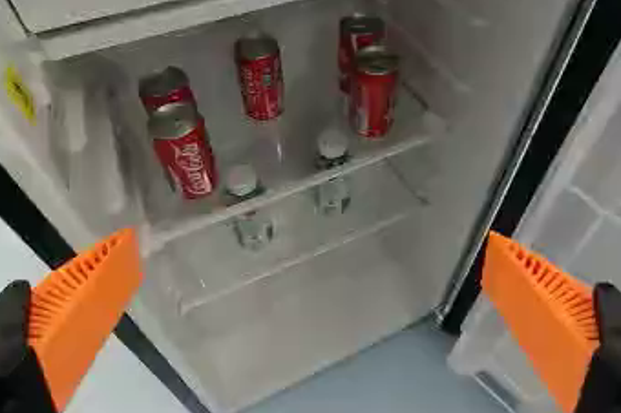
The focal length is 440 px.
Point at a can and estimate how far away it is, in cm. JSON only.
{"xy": [183, 152], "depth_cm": 44.6}
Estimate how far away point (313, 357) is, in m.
0.74
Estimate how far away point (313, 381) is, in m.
0.73
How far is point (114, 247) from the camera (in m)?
0.16
